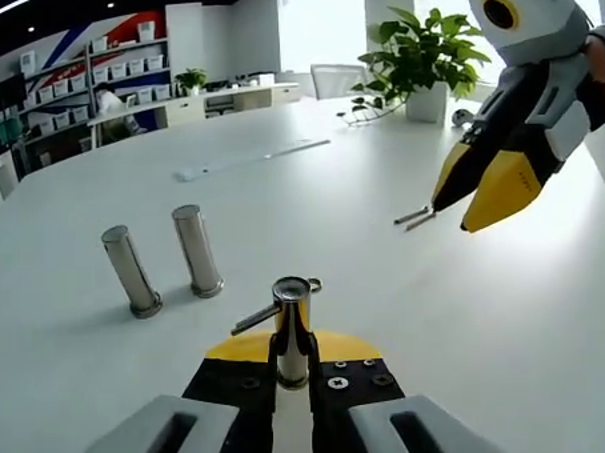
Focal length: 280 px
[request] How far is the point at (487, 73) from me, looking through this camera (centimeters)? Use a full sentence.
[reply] The camera is separated from the point at (487, 73) by 174.5 cm.
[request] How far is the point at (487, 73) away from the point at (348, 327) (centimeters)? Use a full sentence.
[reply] From the point at (487, 73) to the point at (348, 327) it is 257.4 cm.
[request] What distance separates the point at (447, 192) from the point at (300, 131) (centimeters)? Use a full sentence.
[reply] The point at (447, 192) and the point at (300, 131) are 52.4 cm apart.
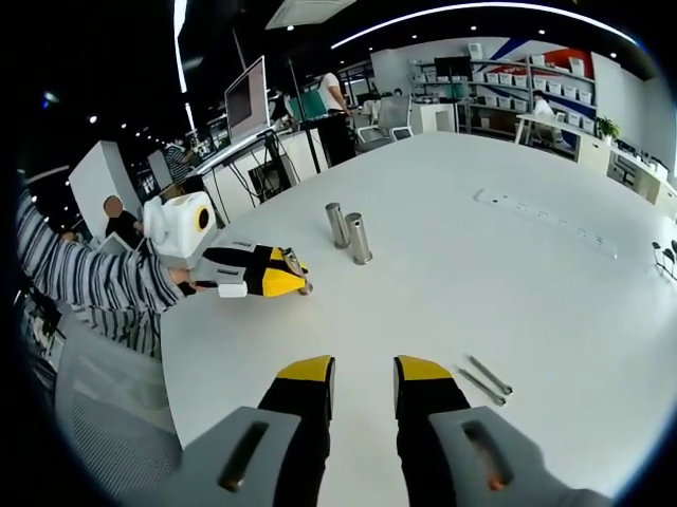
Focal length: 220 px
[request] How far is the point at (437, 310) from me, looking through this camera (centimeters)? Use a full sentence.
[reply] The camera is separated from the point at (437, 310) by 21.1 cm.
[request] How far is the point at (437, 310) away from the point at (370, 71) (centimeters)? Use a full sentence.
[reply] From the point at (437, 310) to the point at (370, 71) it is 656.0 cm.
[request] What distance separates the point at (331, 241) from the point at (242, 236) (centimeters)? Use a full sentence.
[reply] The point at (331, 241) and the point at (242, 236) are 21.7 cm apart.
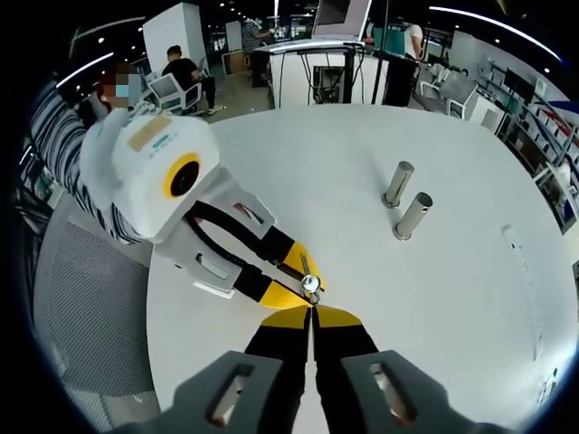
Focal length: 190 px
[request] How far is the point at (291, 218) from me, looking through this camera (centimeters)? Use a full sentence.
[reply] The camera is separated from the point at (291, 218) by 23.1 cm.
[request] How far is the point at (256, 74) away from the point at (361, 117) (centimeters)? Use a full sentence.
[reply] From the point at (256, 74) to the point at (361, 117) it is 352.8 cm.
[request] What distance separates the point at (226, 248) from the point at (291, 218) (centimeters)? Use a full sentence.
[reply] The point at (226, 248) and the point at (291, 218) are 8.6 cm apart.
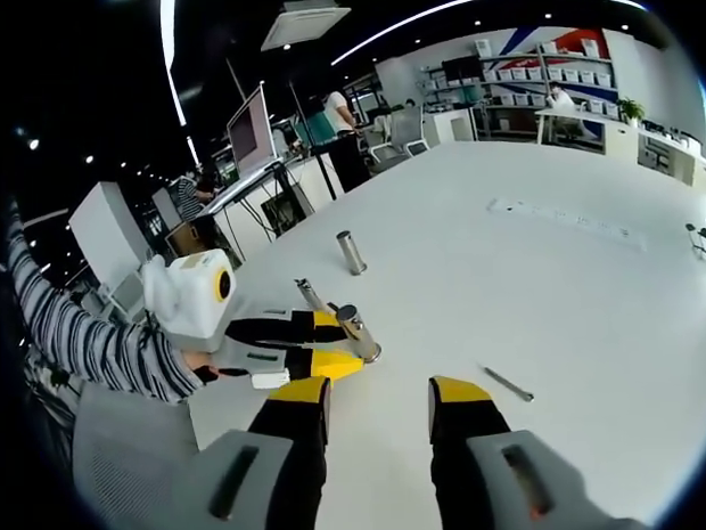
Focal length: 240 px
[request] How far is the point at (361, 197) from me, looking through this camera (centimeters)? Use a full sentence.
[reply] The camera is separated from the point at (361, 197) by 63.0 cm.
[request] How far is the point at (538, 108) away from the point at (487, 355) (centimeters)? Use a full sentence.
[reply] From the point at (538, 108) to the point at (487, 355) it is 527.5 cm.
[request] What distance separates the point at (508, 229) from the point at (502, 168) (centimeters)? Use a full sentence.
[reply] The point at (508, 229) and the point at (502, 168) are 32.6 cm apart.
